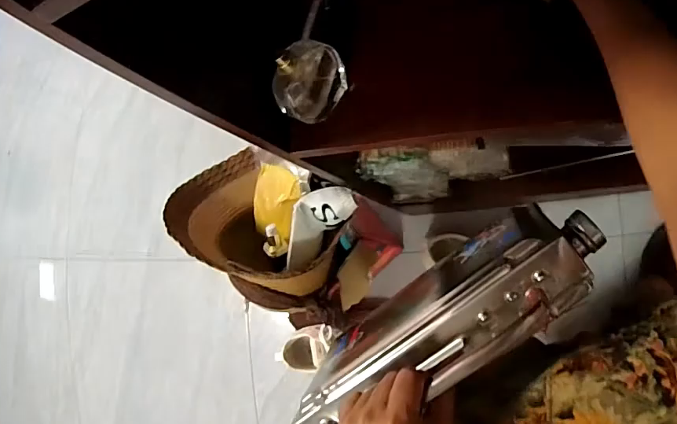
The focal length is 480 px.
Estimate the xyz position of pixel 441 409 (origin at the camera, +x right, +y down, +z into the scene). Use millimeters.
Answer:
(71, 154, 348)

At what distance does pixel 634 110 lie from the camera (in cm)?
28.4

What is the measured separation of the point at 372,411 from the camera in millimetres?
340

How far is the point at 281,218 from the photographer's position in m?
0.725

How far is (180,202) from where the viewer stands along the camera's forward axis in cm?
76.5

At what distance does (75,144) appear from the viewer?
143.5 cm

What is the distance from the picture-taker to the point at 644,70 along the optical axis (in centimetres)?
26.9

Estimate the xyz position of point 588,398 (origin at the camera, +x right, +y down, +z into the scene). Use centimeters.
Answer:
(19.8, 16.4, 34.6)

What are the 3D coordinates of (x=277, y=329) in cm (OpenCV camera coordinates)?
(-14.9, 26.1, 107.3)

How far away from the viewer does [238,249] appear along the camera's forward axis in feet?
2.448

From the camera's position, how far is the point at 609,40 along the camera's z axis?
1.008ft

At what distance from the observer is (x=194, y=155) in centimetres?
119.5
